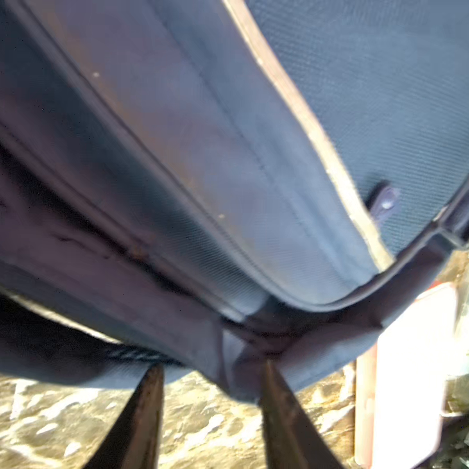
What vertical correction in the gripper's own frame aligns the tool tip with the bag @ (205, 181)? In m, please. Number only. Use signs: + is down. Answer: -0.06
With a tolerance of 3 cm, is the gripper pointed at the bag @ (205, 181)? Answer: No.
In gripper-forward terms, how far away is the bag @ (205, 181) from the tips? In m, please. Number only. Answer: 0.03
